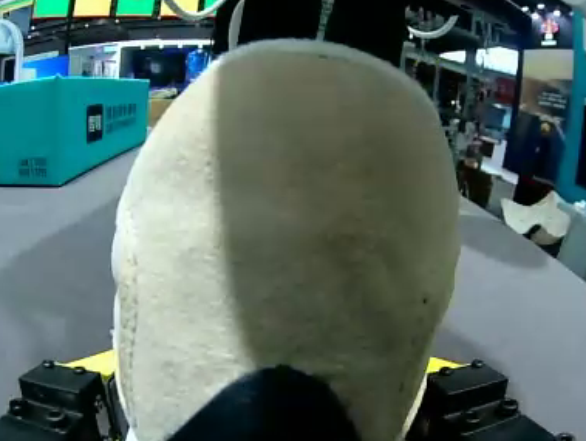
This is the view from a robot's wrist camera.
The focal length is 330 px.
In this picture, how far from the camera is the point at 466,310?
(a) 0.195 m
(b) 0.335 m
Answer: (a)
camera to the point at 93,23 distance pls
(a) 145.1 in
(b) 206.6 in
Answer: (a)
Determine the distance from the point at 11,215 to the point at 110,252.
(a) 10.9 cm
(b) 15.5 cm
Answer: (b)
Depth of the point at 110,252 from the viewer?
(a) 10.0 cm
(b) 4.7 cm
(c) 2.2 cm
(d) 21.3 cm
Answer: (d)
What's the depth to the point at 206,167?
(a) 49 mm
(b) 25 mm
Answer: (a)
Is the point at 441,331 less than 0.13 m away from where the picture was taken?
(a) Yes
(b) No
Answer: (b)
